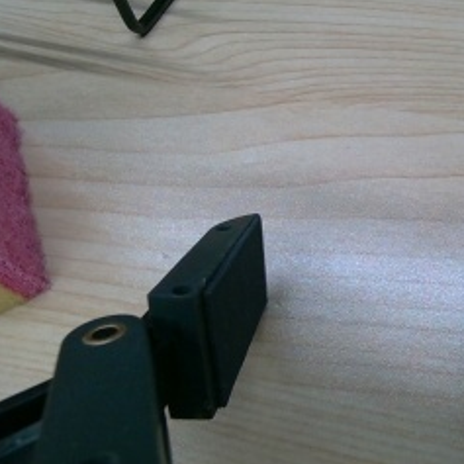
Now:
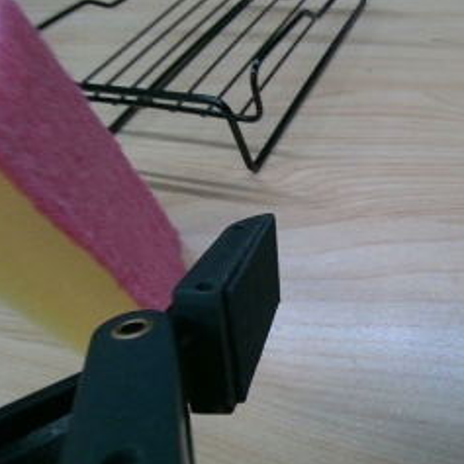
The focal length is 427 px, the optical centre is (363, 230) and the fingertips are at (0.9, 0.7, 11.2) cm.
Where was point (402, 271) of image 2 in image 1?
[350, 176]
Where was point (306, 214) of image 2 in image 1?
[215, 96]
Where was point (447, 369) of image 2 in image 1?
[412, 313]
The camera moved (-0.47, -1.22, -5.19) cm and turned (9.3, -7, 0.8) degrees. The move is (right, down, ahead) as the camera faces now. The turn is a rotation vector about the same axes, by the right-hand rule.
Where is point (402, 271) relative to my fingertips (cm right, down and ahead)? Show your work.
Same point in image 1: (350, 176)
Lens distortion: small
Corrected for the turn = (350, 176) rotated by (-9.3, 7, -0.8) degrees = (402, 245)
Parallax in y = 245 - 271 = -26 px
Pixels from centre = 245 - 230 = 15 px
Depth = (focal length * move down - pixels from centre * move ahead) / parallax = (427 * (-1.22) - 15 * (-5.19)) / (-26) = (-520.94 - (-77.85)) / (-26) = -443.09 / (-26) = 17.0 cm
Right of the camera = (x - centre x) * depth / focal length = (402 - 363) * 17.0 / 427 = 1.6 cm
Down from the camera = (y - centre y) * depth / focal length = (271 - 230) * 17.0 / 427 = 1.6 cm
From the fingertips = (right, down, depth) - fingertips = (1.6, 1.6, 17.0) - (0.9, 0.7, 11.2) = (0.7, 0.9, 5.8) cm
Between the fingers? no
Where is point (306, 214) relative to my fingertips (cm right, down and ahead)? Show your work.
Same point in image 1: (215, 96)
Lens distortion: small
Corrected for the turn = (215, 96) rotated by (-9.3, 7, -0.8) degrees = (274, 174)
Parallax in y = 174 - 214 = -40 px
Pixels from centre = 174 - 230 = -56 px
Depth = (focal length * move down - pixels from centre * move ahead) / parallax = (427 * (-1.22) - (-56) * (-5.19)) / (-40) = (-520.94 - 290.64) / (-40) = -811.58 / (-40) = 20.3 cm
Right of the camera = (x - centre x) * depth / focal length = (306 - 363) * 20.3 / 427 = -2.7 cm
Down from the camera = (y - centre y) * depth / focal length = (214 - 230) * 20.3 / 427 = -0.8 cm
From the fingertips = (right, down, depth) - fingertips = (-2.7, -0.8, 20.3) - (0.9, 0.7, 11.2) = (-3.6, -1.5, 9.1) cm
Between the fingers? no
